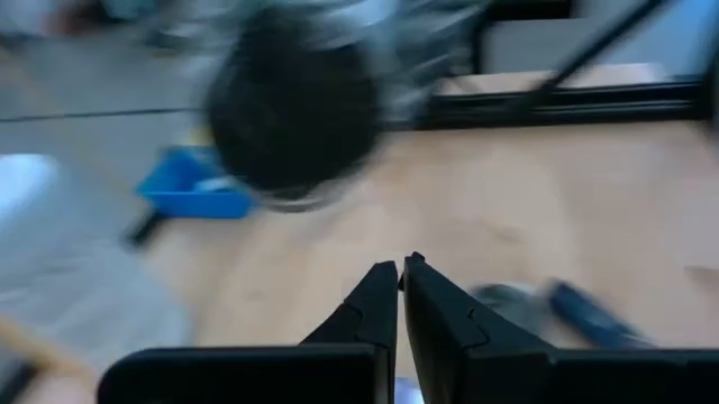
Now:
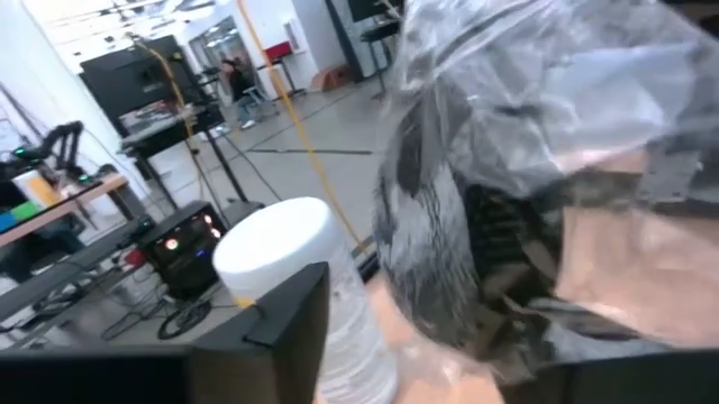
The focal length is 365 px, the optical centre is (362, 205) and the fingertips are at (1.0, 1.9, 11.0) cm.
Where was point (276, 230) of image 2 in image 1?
out of view
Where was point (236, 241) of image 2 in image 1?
out of view
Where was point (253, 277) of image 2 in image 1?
out of view
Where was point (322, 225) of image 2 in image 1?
[36, 189]
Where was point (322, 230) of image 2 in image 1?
[35, 196]
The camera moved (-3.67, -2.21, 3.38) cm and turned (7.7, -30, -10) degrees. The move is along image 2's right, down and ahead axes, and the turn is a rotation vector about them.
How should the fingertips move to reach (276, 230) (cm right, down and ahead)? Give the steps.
Same point in image 1: out of view, so can't triangulate
Depth: about 30.5 cm
Right of the camera = (x - centre x) * depth / focal length = (276 - 362) * 30.5 / 365 = -7.2 cm
Down from the camera = (y - centre y) * depth / focal length = (230 - 205) * 30.5 / 365 = 2.1 cm
Offset = (right, down, depth) - fingertips = (-7.2, 2.1, 30.5) - (1.0, 1.9, 11.0) = (-8.2, 0.2, 19.5) cm
Between the fingers? no
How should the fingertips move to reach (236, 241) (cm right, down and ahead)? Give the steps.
Same point in image 1: out of view, so can't triangulate
Depth: about 30.8 cm
Right of the camera = (x - centre x) * depth / focal length = (236 - 362) * 30.8 / 365 = -10.6 cm
Down from the camera = (y - centre y) * depth / focal length = (241 - 205) * 30.8 / 365 = 3.0 cm
Offset = (right, down, depth) - fingertips = (-10.6, 3.0, 30.8) - (1.0, 1.9, 11.0) = (-11.6, 1.1, 19.8) cm
Between the fingers? no
